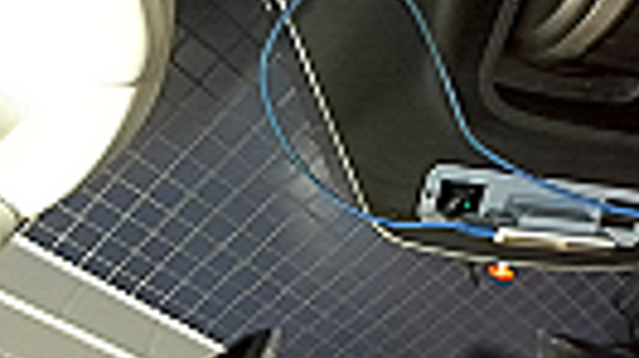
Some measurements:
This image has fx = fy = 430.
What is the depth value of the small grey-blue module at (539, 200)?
Roughly 371 mm from the viewpoint.
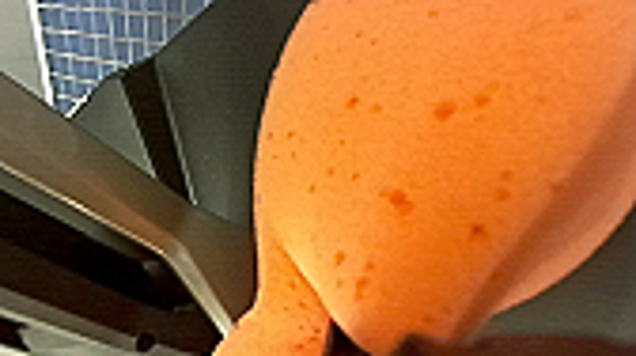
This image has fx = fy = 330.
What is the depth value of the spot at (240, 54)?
Roughly 326 mm from the viewpoint.
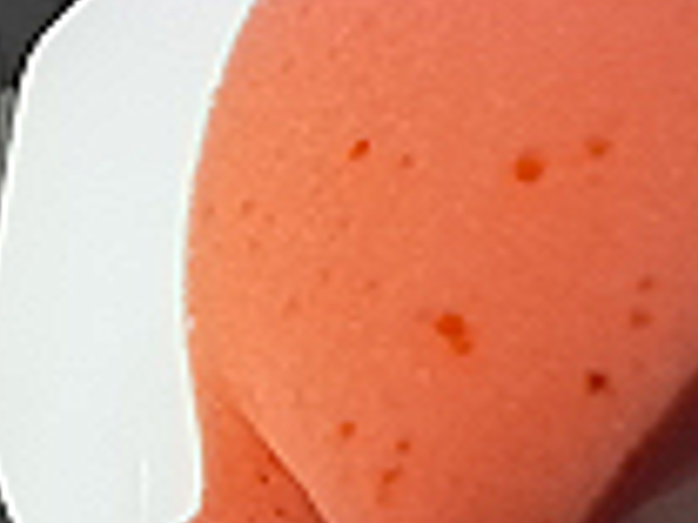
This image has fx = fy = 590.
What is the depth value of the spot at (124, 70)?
Roughly 317 mm from the viewpoint.
